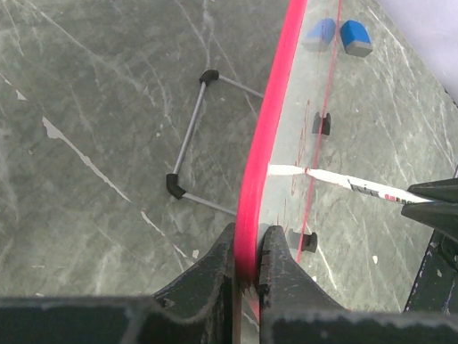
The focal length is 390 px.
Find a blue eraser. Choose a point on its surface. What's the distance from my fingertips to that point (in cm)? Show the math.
Where the fingertips would meet: at (254, 232), depth ≈ 14.9 cm
Blue eraser: at (354, 35), depth ≈ 58.0 cm
Ahead = object depth − fingertip depth = 58.0 − 14.9 = 43.1 cm
Right of the fingertips ≈ 13.3 cm
Down from the fingertips ≈ -24.7 cm
Straight-line distance = √(ahead² + right² + down²) = √(43.1² + 13.3² + (-24.7)²) = 51.4 cm
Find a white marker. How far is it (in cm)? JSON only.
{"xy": [354, 184], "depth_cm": 28.9}
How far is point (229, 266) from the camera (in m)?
0.10
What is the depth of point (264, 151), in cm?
11.5
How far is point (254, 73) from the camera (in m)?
0.46
